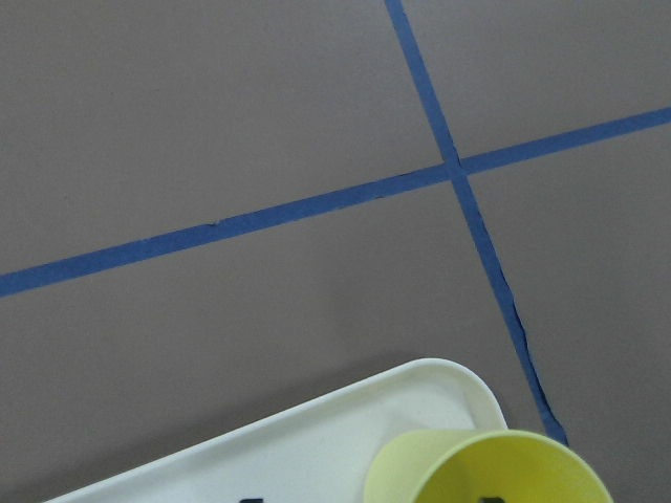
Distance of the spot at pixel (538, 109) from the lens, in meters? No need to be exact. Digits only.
0.29
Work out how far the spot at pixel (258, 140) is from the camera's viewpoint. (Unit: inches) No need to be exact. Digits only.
10
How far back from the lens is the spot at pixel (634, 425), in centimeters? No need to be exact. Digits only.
26
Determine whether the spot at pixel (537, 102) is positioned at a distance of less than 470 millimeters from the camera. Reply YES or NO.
YES.
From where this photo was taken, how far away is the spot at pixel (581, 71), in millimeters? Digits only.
301
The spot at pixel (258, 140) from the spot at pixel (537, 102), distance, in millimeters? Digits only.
167
